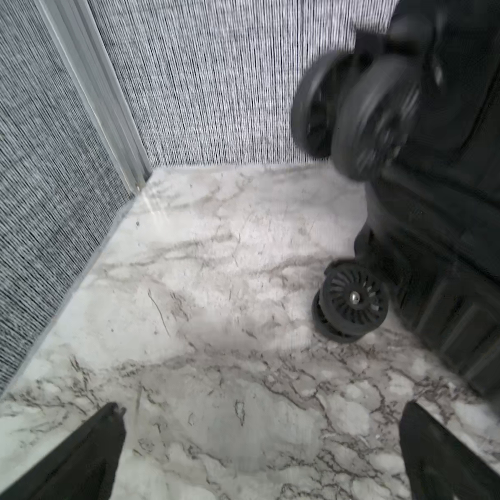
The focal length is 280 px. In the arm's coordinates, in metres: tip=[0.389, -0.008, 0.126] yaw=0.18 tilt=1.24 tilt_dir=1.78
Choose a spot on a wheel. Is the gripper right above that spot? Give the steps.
Wheel: at (378, 109)
Going straight down, the gripper lands at: (271, 479)
Gap right in the image ≈ 0.061 m
Gap up in the image ≈ 0.101 m
Image right, in the arm's axes = (cos(yaw), sin(yaw)) = (cos(0.18), sin(0.18)) = (0.984, 0.179)
Image up, in the arm's axes = (-sin(yaw), cos(yaw)) = (-0.179, 0.984)
Move = gap right × image right + gap up × image up = 0.061 × (0.984, 0.179) + 0.101 × (-0.179, 0.984) = (0.042, 0.110) m
Goal = tip + move = (0.389, -0.008) + (0.042, 0.110) = (0.431, 0.102) m
Distance to move = √(0.042² + 0.110²) = 0.118 m
Lined up (within 0.02 m)? 0.118 ≥ 0.02, so no
